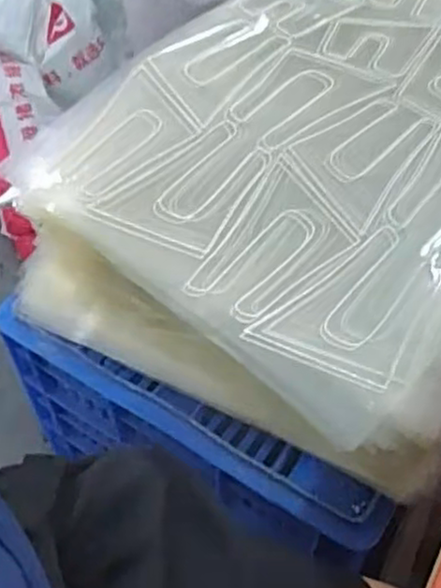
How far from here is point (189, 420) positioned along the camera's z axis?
0.702 metres

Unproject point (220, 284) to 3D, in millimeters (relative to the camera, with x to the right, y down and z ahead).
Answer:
(0, -8, 612)

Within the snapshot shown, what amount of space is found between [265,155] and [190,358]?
0.678 feet

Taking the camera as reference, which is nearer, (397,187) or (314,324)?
(314,324)

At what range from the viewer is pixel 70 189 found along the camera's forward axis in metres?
0.684

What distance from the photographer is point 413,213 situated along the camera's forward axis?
638mm

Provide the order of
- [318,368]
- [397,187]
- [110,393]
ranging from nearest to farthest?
[318,368] < [397,187] < [110,393]

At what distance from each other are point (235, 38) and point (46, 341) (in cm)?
38.6

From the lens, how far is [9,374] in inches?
46.76

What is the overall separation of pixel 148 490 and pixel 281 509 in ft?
0.809

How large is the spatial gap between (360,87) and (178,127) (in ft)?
0.633

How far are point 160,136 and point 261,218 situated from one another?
14.6cm

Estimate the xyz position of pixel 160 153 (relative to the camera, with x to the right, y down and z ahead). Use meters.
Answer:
(-0.057, -0.136, 0.695)

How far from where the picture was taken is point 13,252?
1352 mm

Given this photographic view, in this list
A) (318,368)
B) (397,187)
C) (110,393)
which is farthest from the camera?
(110,393)

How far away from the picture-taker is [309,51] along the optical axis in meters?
0.767

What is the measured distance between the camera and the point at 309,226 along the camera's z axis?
634 millimetres

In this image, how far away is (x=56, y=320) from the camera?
2.392ft

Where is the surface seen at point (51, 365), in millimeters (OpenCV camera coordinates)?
(-181, 77, 777)

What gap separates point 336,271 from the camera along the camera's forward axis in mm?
611

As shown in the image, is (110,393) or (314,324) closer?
(314,324)

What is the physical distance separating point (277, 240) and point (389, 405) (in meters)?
0.178

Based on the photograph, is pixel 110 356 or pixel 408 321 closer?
pixel 408 321
